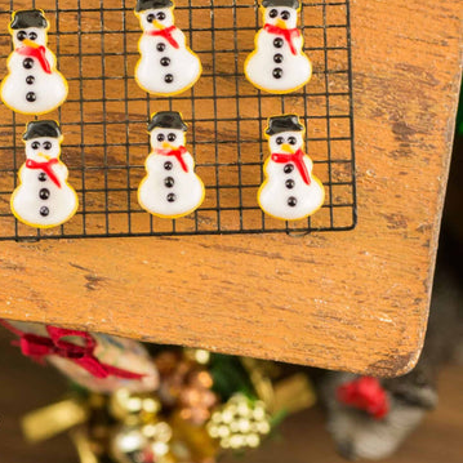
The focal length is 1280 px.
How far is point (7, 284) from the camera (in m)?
0.129
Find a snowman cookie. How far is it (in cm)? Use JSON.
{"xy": [32, 67], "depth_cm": 12.3}
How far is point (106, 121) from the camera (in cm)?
12.9
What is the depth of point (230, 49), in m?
0.130
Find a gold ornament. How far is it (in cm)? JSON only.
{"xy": [239, 423], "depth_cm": 16.4}
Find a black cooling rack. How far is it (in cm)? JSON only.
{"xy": [128, 111], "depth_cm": 12.9}
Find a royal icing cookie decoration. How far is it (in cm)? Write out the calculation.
Location: (169, 170)
Edge pixels: (165, 111), (173, 217)
Apparent size = √((173 - 165)² + (217 - 111)²) = 106 px
Physical size ≈ 1.0 cm
Depth = focal length × physical size / apparent size = 1280 × 1.0 / 106 = 12.1 cm
